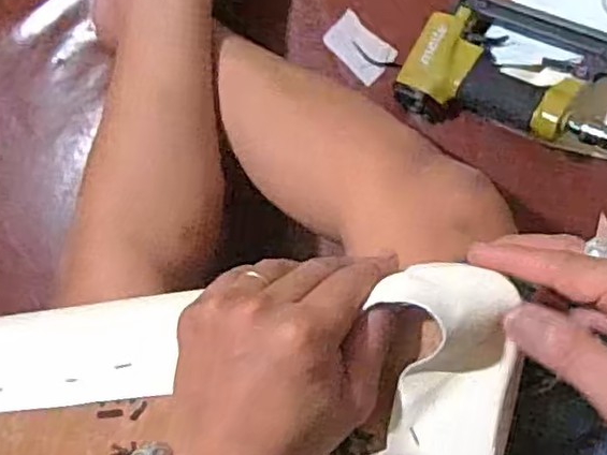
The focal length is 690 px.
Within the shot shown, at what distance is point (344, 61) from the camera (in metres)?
0.731

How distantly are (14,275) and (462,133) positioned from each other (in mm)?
518

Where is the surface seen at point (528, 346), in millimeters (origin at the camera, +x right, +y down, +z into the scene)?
(107, 56, 316)

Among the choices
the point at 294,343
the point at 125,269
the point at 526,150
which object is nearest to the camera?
the point at 294,343

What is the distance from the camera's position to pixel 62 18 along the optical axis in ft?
2.628

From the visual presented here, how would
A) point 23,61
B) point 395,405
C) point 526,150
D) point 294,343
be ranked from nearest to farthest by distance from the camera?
point 294,343 → point 395,405 → point 526,150 → point 23,61

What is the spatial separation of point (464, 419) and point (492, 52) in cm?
45.0

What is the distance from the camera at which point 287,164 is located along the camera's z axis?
1.893 feet

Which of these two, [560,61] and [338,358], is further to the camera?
[560,61]

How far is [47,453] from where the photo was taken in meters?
0.384

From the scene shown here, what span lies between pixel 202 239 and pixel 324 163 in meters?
0.126

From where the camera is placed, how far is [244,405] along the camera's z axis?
1.011ft

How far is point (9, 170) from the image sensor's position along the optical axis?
0.797 meters

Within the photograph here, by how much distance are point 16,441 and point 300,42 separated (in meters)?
0.496

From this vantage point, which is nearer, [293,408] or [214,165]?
[293,408]

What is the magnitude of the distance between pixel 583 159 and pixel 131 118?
1.403 ft

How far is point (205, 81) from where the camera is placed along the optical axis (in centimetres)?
63.8

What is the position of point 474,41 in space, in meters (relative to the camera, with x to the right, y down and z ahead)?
(0.166, -0.177, 0.681)

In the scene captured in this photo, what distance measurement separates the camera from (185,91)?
2.059ft

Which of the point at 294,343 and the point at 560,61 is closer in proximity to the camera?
the point at 294,343

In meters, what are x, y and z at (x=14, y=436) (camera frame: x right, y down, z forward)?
(-0.163, 0.119, 0.387)

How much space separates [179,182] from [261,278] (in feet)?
0.934

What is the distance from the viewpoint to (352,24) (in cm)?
74.0
